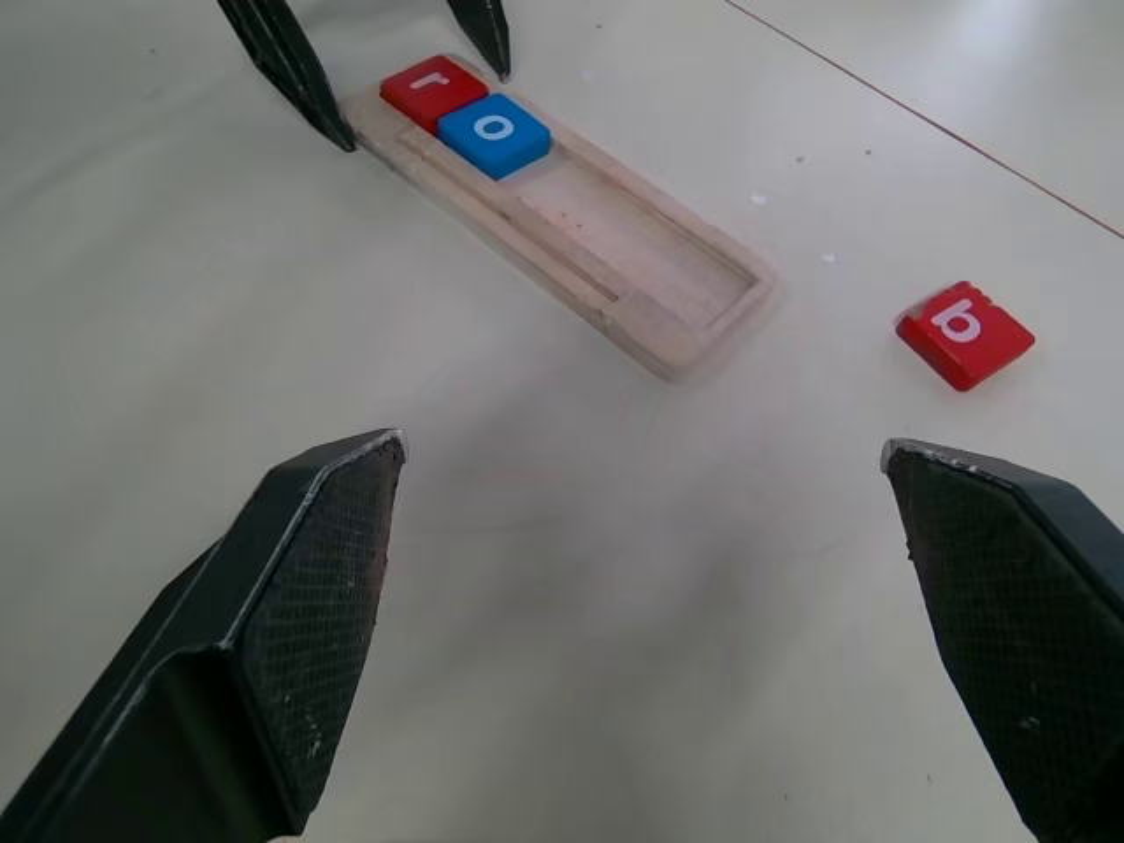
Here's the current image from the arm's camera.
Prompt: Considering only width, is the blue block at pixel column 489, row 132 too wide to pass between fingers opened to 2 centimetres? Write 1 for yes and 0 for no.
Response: 1

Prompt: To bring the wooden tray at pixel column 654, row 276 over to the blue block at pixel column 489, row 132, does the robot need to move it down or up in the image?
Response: up

